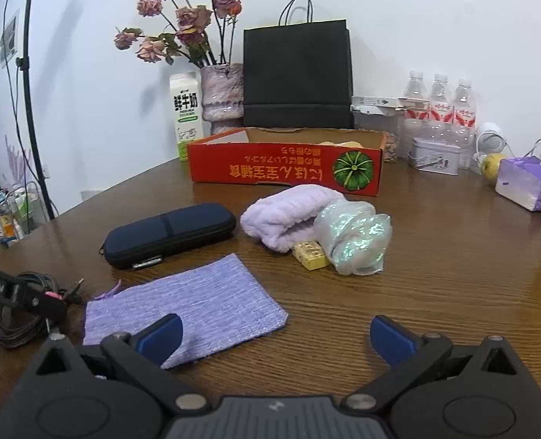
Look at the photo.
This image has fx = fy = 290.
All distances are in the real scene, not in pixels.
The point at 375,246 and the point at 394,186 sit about 0.27 meters from each other.
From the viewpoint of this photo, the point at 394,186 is 0.44 meters away.
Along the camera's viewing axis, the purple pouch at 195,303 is 0.20 meters out.
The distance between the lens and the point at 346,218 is 0.22 meters.
